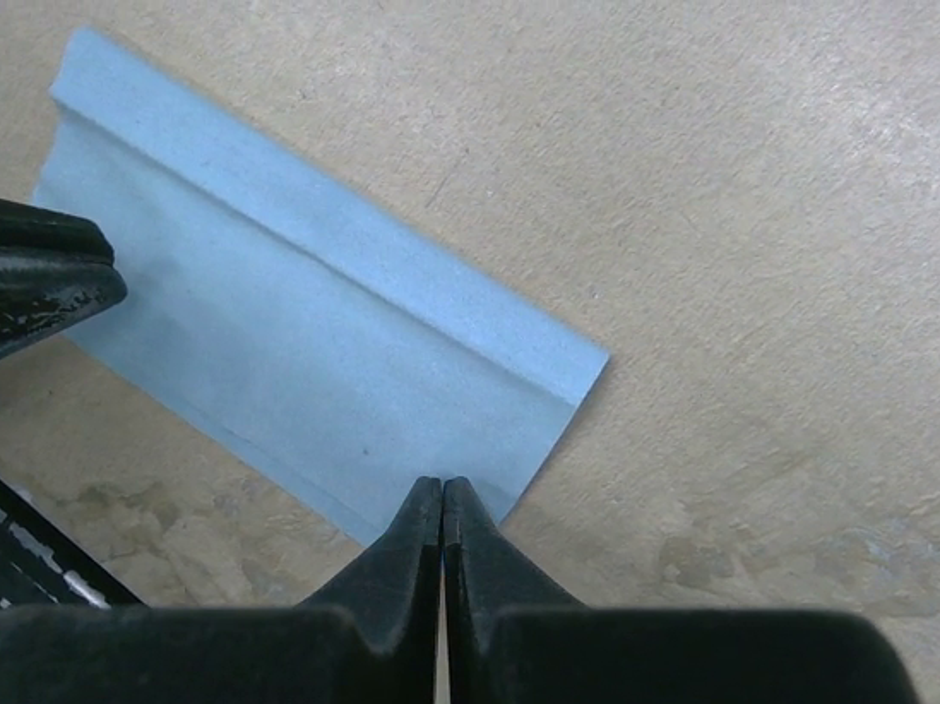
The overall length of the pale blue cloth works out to five inches.
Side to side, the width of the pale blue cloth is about three inches.
